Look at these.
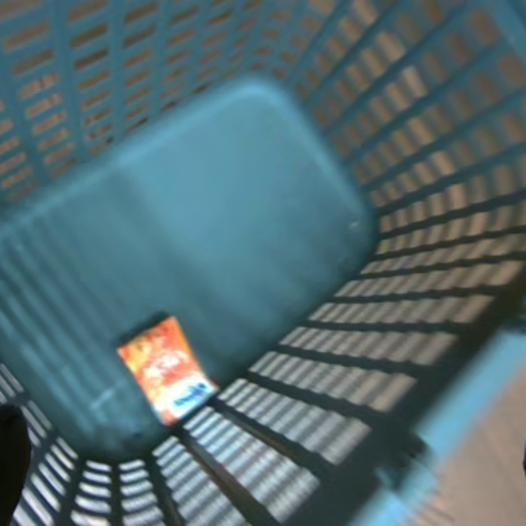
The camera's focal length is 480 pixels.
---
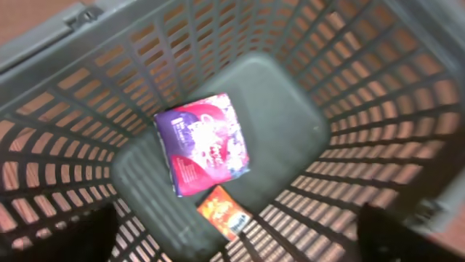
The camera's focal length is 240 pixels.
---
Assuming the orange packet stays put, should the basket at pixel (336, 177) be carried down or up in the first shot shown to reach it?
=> Down.
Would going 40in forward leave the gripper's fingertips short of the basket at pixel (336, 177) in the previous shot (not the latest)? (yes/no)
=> No.
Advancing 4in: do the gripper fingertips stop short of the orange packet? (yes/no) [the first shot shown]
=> Yes.
